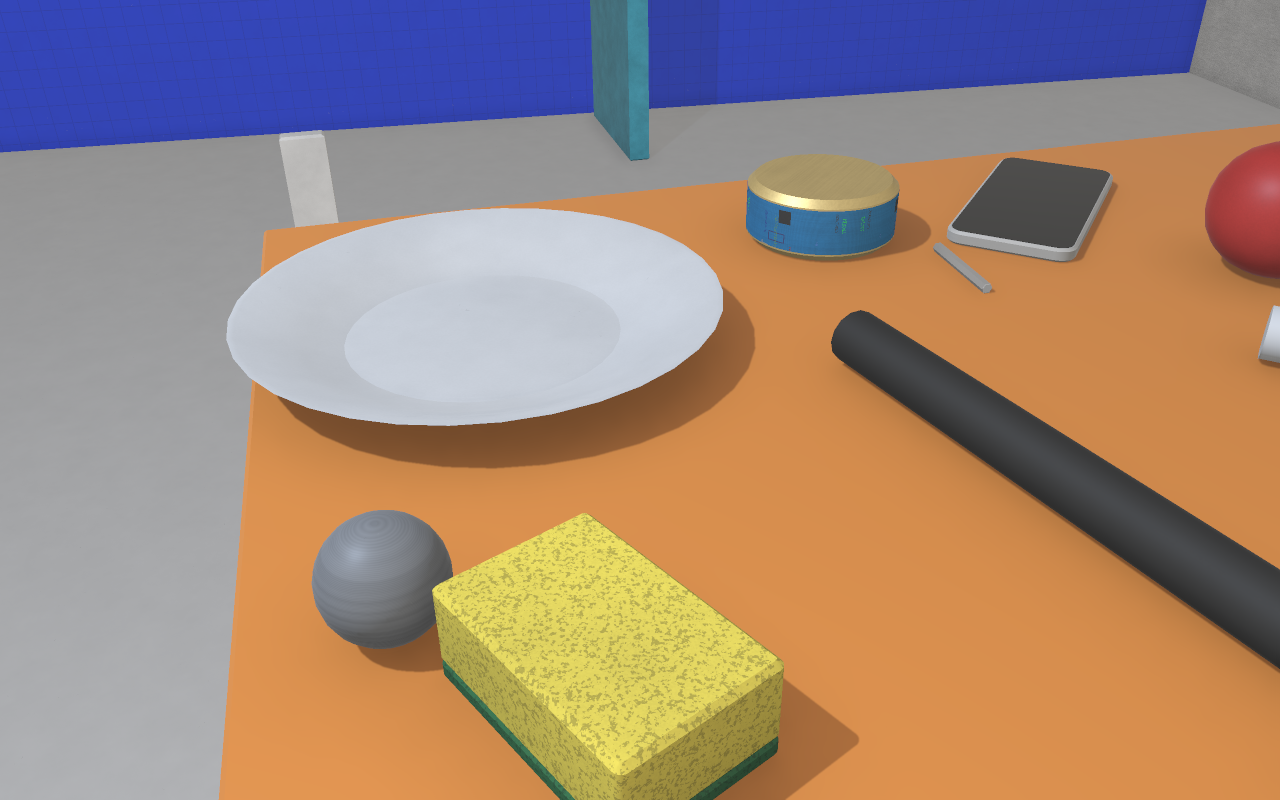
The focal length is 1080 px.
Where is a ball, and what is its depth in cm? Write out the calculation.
Location: (380, 578)
Opposite edges: (356, 644), (404, 512)
Apparent span = √((404 − 356)² + (644 − 512)²) = 140 px
Real span ≈ 4.2 cm
Depth = focal length × real span ÷ apparent span = 1080 × 4.2 ÷ 140 = 32.4 cm
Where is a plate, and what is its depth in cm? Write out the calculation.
Location: (474, 316)
Opposite edges: (227, 333), (722, 299)
Apparent span = √((722 − 227)² + (333 − 299)²) = 496 px
Real span ≈ 22.3 cm
Depth = focal length × real span ÷ apparent span = 1080 × 22.3 ÷ 496 = 48.6 cm
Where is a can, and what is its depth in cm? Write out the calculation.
Location: (821, 206)
Opposite edges: (747, 201), (896, 212)
Apparent span = √((896 − 747)² + (212 − 201)²) = 149 px
Real span ≈ 8.2 cm
Depth = focal length × real span ÷ apparent span = 1080 × 8.2 ÷ 149 = 59.4 cm
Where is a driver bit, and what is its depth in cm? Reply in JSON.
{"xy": [962, 268], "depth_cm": 57.6}
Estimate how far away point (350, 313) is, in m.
0.53
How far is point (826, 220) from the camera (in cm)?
58.1
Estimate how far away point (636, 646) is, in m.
0.29
